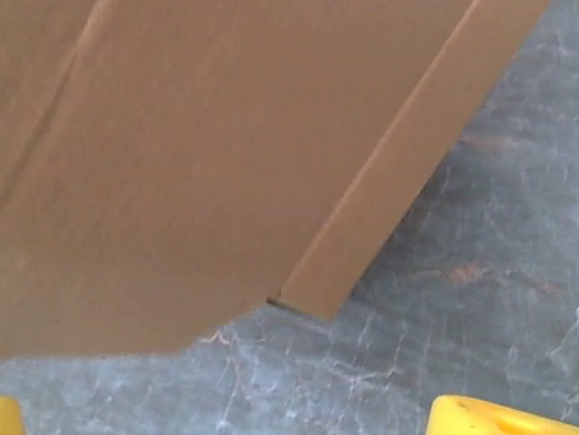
So how far away from us is the surface at column 33, row 109 in this picture, in inches? Leave out the unit.
4.9
I'm trying to figure out if the surface at column 5, row 145 or the surface at column 556, row 202 is closer to the camera. Which?
surface at column 5, row 145
Guess how far the surface at column 309, row 332 is from the lens. [inches] Leave out the unit.
14.3
